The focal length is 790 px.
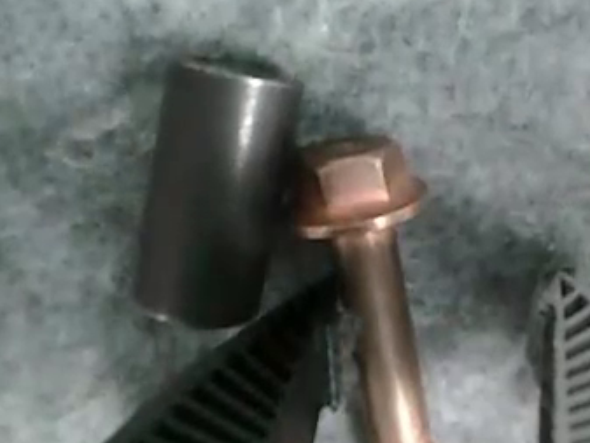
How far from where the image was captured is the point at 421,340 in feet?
0.388

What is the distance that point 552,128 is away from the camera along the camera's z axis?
0.362 feet

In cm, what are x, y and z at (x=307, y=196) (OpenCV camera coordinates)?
(0.2, -0.3, 10.8)

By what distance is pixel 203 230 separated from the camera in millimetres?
103

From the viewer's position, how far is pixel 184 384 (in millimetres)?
105

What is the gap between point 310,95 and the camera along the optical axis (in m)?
0.111

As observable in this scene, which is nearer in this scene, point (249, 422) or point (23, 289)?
point (249, 422)

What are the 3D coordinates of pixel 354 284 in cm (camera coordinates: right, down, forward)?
(0.8, 0.9, 11.0)

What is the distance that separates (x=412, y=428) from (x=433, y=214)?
31mm

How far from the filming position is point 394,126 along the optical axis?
112mm

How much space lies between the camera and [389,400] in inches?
4.49

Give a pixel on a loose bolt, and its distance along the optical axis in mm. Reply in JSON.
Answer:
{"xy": [380, 347], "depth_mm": 112}

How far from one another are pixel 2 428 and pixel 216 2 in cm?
7.1

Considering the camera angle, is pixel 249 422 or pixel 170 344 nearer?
pixel 249 422

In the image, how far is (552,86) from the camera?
0.109m

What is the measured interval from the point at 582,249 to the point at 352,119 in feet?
0.129

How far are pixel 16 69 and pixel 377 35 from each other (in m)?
0.050
